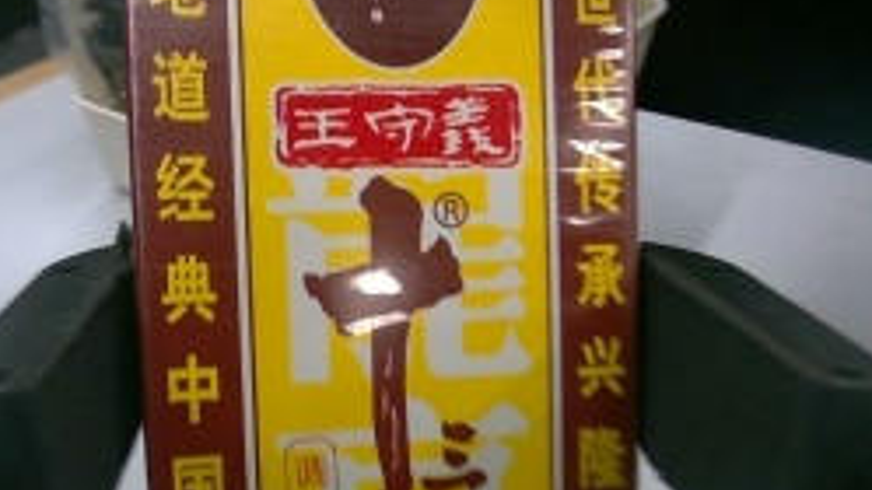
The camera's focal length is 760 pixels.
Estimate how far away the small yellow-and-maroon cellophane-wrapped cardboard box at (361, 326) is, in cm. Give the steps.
Real span ≈ 5.3 cm
Edges: (144, 331), (631, 322)
Span in pixels = sqrt((631 - 144)^2 + (331 - 322)^2) = 487 px
Depth = focal length * real span / span in pixels = 760 * 5.3 / 487 = 8.3 cm
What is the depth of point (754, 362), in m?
0.069
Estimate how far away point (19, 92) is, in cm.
49.6
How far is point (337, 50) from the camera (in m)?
0.081
